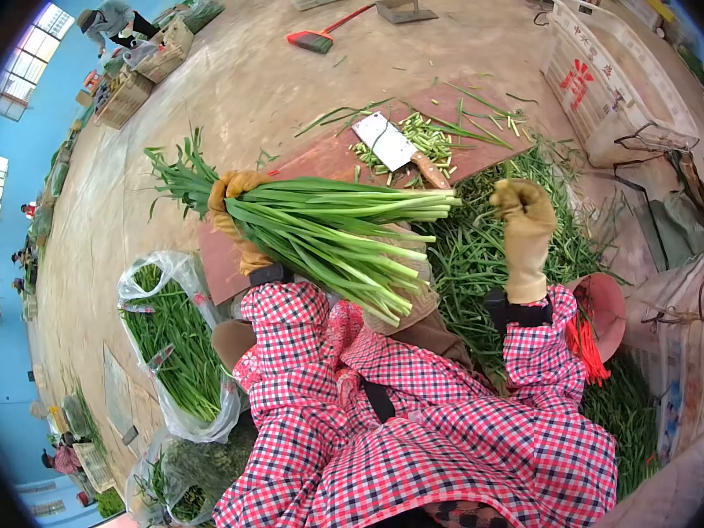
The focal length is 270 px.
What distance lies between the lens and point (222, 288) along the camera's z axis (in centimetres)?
66.6

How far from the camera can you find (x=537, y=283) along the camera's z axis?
10.79 inches

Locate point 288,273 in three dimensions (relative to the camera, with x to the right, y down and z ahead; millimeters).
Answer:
(-85, 12, 353)

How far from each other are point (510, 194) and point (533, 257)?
0.266 ft

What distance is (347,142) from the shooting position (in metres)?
0.601

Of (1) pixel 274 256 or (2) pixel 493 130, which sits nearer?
(1) pixel 274 256

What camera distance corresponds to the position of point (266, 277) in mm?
340

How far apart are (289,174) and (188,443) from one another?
94.3cm

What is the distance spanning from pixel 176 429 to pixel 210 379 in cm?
22.0

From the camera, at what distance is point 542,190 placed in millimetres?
254

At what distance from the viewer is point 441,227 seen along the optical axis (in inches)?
27.42

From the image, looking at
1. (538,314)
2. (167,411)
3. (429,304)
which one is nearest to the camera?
(538,314)

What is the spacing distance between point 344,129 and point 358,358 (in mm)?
523

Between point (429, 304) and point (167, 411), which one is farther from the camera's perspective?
point (167, 411)

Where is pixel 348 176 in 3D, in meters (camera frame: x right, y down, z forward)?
(-0.009, -0.196, 0.585)

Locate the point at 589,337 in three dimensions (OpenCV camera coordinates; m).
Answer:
(0.784, 0.238, 0.610)

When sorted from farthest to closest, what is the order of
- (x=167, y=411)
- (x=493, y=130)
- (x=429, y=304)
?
(x=167, y=411)
(x=493, y=130)
(x=429, y=304)

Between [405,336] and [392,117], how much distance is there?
50.1 centimetres

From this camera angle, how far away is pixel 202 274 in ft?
2.484

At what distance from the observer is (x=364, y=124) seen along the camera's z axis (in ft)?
1.947

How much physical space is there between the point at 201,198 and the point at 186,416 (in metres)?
0.832

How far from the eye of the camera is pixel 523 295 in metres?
0.289
